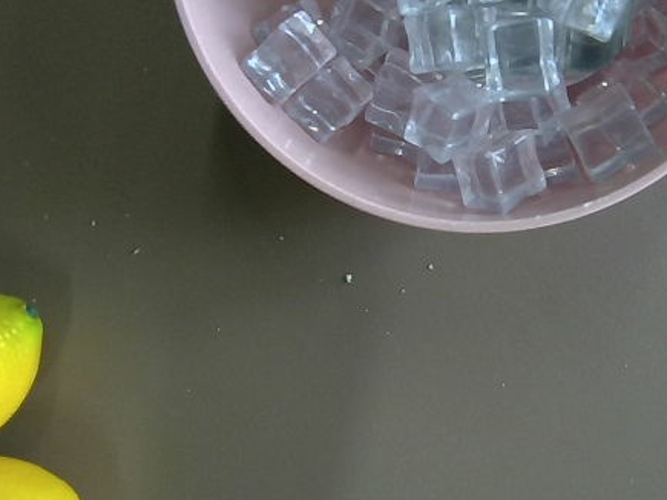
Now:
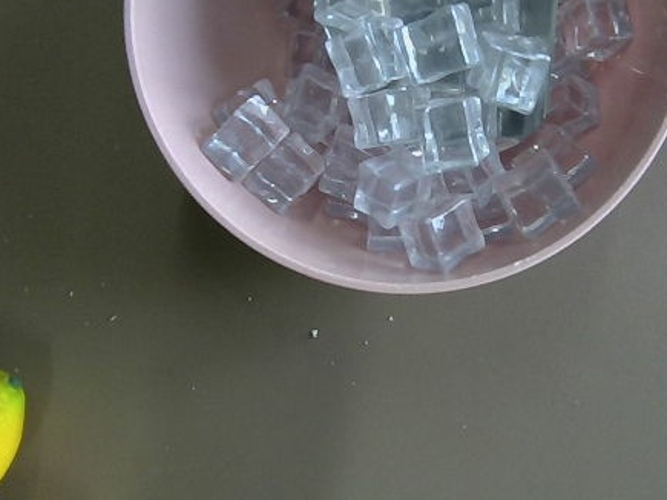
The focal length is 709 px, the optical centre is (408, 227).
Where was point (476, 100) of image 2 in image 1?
[548, 23]
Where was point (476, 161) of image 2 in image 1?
[546, 91]
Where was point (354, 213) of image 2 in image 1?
[400, 149]
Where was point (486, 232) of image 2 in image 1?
[548, 174]
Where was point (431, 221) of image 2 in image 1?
[491, 155]
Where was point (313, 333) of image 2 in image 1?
[347, 278]
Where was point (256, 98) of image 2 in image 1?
[302, 14]
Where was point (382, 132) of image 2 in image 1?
[442, 55]
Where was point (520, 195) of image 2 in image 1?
[589, 132]
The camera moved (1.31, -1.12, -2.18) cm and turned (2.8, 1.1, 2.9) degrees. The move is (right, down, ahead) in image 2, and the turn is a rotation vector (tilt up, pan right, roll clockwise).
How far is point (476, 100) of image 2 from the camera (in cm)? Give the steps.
Same point in image 1: (548, 23)
Lens distortion: small
With the camera's turn undone = (548, 23) rotated by (-2.8, -1.1, -2.9) degrees = (523, 54)
Parallax in x = 523 - 476 = 47 px
Pixels from centre = 523 - 408 = 115 px
Depth = (focal length × move right - pixels from centre × move ahead) / parallax = (709 × 1.31 - 115 × (-2.18)) / 47 = (928.79 - (-250.7)) / 47 = 1179.49 / 47 = 25.1 cm
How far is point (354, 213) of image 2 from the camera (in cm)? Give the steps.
Same point in image 1: (400, 149)
Lens distortion: small
With the camera's turn undone = (400, 149) rotated by (-2.8, -1.1, -2.9) degrees = (383, 185)
Parallax in x = 383 - 354 = 29 px
Pixels from centre = 383 - 408 = -25 px
Depth = (focal length × move right - pixels from centre × move ahead) / parallax = (709 × 1.31 - (-25) × (-2.18)) / 29 = (928.79 - 54.5) / 29 = 874.29 / 29 = 30.1 cm
